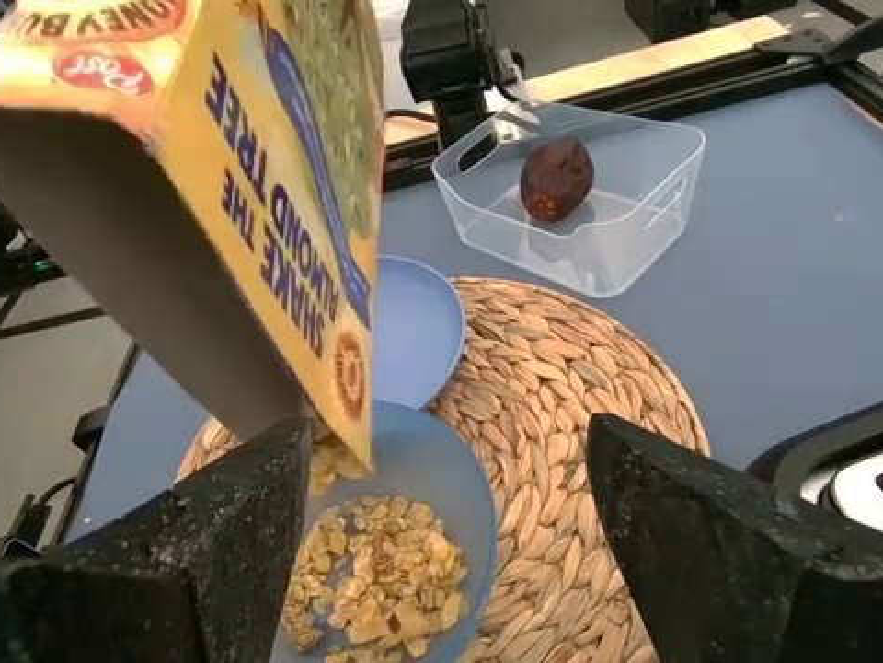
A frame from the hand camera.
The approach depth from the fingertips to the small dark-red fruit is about 429 mm.
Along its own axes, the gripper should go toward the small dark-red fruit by 132 mm to the right and 1 mm up.
